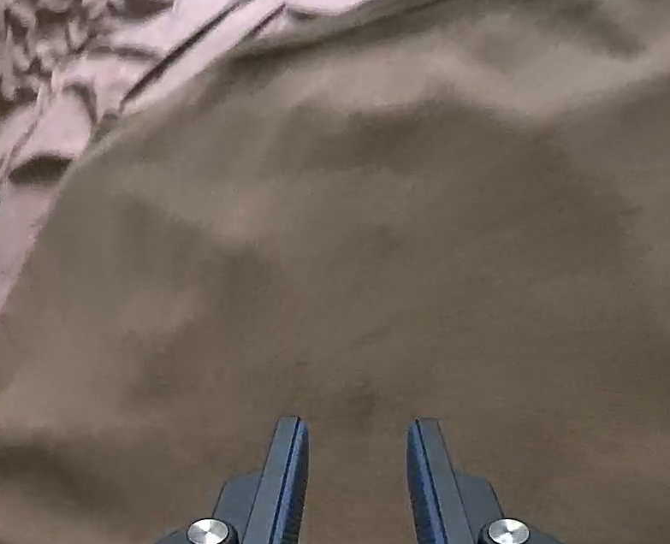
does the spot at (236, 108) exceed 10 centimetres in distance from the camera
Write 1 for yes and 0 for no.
1
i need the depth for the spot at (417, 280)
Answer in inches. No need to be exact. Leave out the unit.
7
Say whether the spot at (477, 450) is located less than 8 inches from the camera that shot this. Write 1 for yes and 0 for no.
1
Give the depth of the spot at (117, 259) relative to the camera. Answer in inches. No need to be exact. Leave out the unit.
11
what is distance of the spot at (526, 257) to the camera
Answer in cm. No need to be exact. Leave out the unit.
16
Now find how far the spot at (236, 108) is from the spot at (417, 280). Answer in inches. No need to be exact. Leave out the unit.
7
